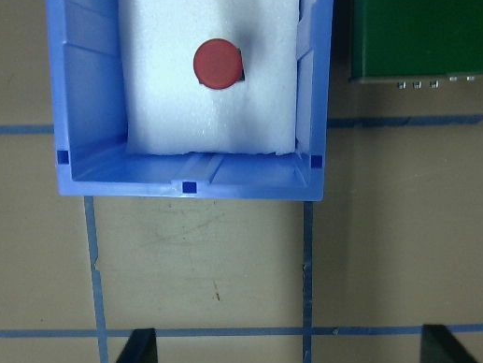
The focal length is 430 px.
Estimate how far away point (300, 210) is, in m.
0.469
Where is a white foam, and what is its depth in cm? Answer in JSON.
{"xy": [173, 7], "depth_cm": 39.8}
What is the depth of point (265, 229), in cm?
47.4
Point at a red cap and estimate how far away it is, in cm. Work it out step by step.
Pixel: (217, 60)
Opposite edges: (218, 38), (218, 89)
Size in the image = 89 - 38 = 51 px
Actual size ~ 3.8 cm
Depth = focal length * actual size / size in the image = 430 * 3.8 / 51 = 32.0 cm
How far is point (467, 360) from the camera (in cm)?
12.0
